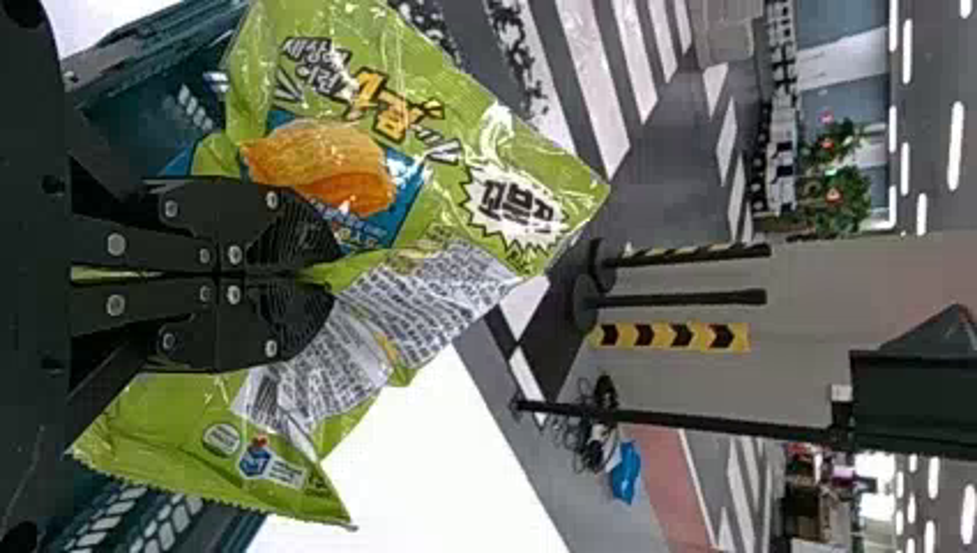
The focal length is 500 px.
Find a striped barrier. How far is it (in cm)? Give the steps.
Location: (680, 337)
Edge pixels: (591, 337), (747, 337)
Apparent size = 747 - 591 = 156 px
Actual size ≈ 77.3 cm
Depth = focal length * actual size / apparent size = 500 * 77.3 / 156 = 247.8 cm
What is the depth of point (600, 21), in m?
3.156
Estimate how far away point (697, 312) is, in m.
2.646
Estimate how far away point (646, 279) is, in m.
3.057
